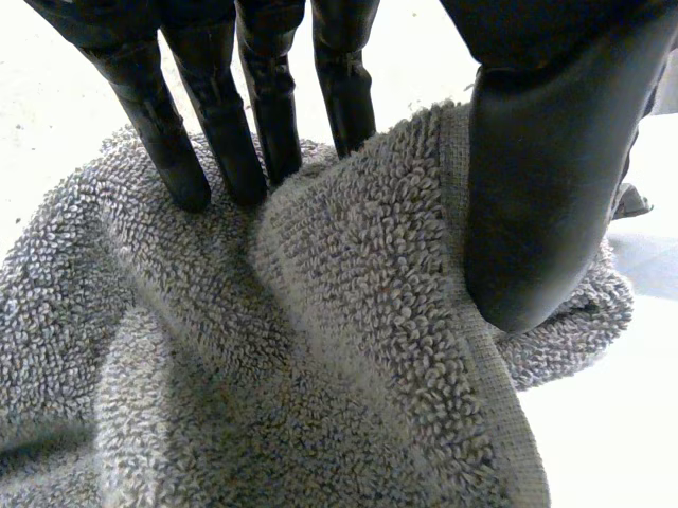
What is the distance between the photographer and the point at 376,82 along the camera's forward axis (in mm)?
698

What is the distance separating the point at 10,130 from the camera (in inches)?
20.82

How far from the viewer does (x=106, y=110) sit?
56.3 cm

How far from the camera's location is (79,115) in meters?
0.553

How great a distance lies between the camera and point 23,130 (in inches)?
21.04

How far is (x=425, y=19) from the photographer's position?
27.89 inches

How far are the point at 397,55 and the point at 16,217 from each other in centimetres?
62.3

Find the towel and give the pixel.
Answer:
(350, 319)

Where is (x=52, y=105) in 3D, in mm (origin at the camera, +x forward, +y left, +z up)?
(540, 377, 200)

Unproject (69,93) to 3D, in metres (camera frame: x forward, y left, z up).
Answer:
(0.544, 0.358, 0.217)

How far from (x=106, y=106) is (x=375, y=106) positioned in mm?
408

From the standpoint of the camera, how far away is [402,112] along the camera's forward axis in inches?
28.57

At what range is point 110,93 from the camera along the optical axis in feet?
1.842
